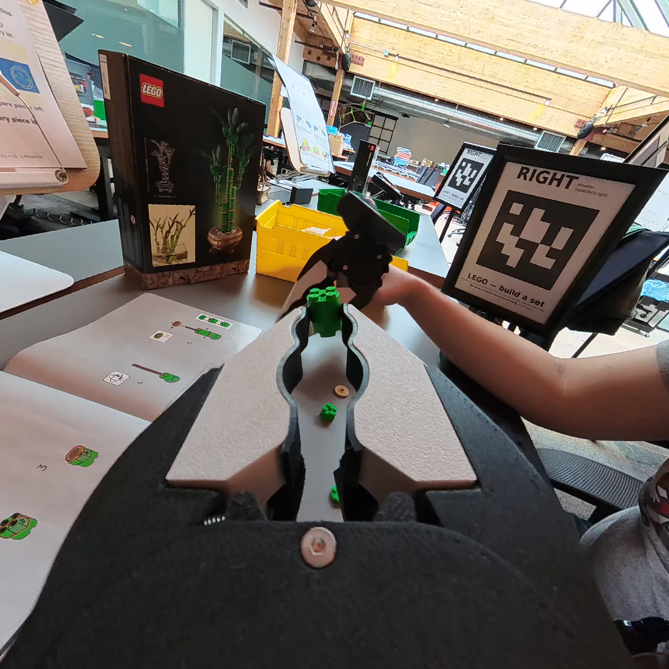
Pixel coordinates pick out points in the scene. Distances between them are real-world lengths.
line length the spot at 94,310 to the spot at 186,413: 388 mm.
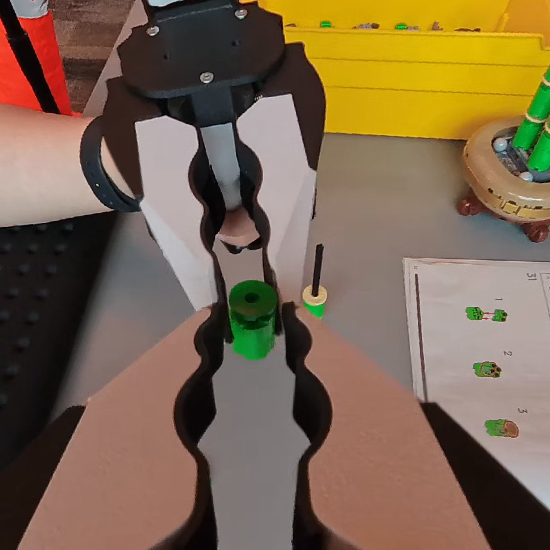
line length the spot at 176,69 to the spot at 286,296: 115 mm.
